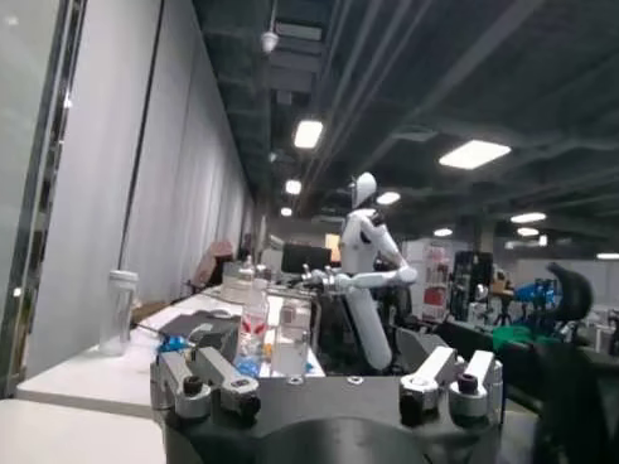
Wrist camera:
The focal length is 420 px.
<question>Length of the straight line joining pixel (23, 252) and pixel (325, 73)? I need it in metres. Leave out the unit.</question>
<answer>5.19</answer>
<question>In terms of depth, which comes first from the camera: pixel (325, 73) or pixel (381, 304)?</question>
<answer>pixel (381, 304)</answer>
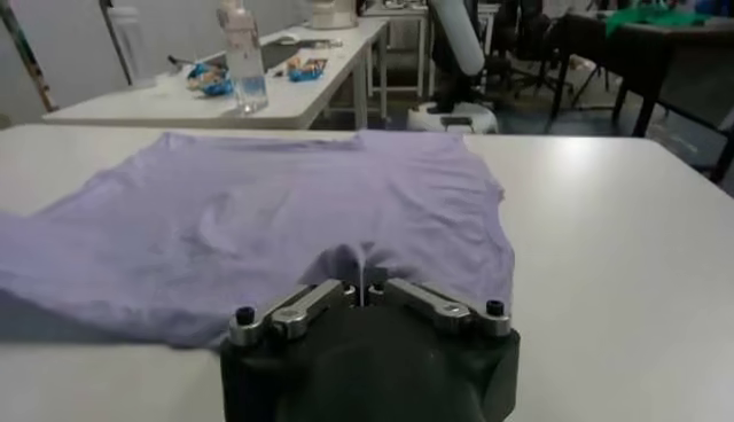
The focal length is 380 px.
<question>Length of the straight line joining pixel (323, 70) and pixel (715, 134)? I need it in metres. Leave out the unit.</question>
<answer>2.85</answer>
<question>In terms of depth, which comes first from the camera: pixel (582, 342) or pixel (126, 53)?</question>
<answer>pixel (582, 342)</answer>
